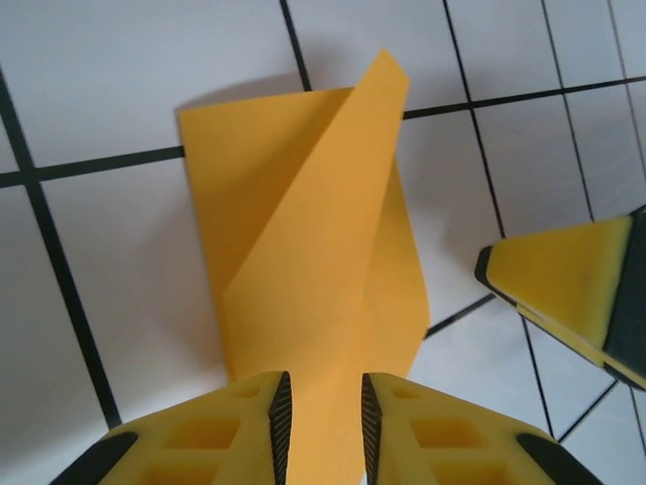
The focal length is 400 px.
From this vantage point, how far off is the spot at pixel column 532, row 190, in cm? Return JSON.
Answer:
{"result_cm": 23.7}
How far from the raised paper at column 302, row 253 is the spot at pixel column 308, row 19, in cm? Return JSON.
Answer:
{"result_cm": 10.1}
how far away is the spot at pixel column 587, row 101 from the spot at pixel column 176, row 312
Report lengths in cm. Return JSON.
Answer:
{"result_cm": 30.7}
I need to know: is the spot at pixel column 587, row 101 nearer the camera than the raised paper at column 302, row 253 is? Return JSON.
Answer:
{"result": false}
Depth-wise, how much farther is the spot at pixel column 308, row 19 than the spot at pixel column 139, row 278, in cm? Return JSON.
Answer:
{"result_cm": 3.9}
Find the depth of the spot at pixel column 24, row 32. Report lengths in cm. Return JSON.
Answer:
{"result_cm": 11.3}
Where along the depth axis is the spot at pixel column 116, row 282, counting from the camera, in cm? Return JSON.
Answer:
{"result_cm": 12.1}
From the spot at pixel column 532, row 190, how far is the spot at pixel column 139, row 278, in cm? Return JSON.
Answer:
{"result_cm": 21.9}
